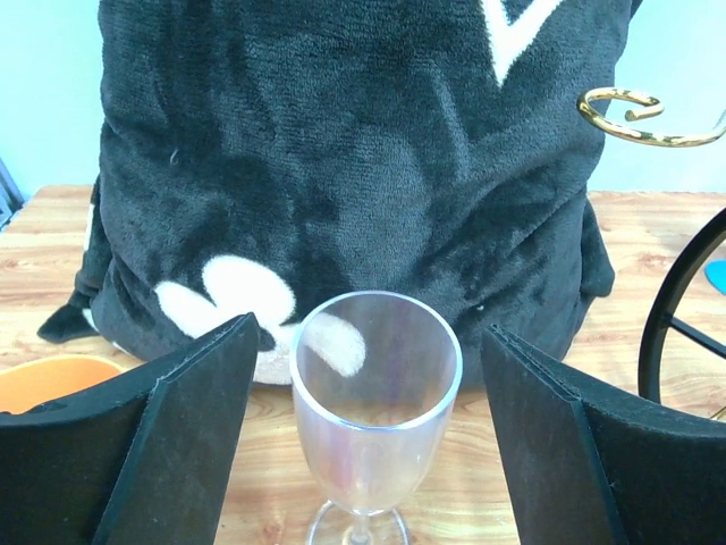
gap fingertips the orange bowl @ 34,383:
14.4 cm
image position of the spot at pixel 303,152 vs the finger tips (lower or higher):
higher
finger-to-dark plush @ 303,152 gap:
9.6 cm
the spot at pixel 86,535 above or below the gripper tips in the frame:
below
